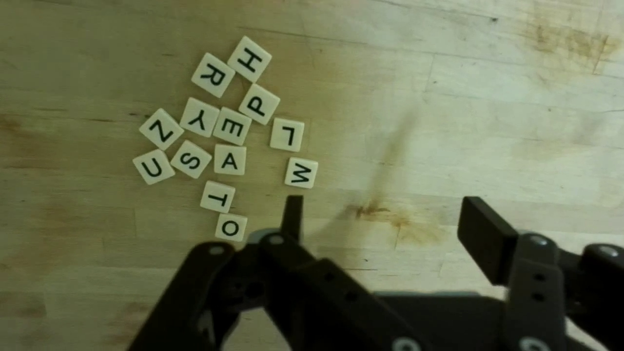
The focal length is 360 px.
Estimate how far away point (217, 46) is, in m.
0.200
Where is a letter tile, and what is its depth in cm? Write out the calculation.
Pixel: (232, 127)
Edge pixels: (217, 120), (247, 132)
Size in the image = √((247 - 217)² + (132 - 120)²) = 32 px
True size ≈ 1.9 cm
Depth = focal length · true size / size in the image = 360 · 1.9 / 32 = 21.4 cm
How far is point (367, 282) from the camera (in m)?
0.278
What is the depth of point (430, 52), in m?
0.215
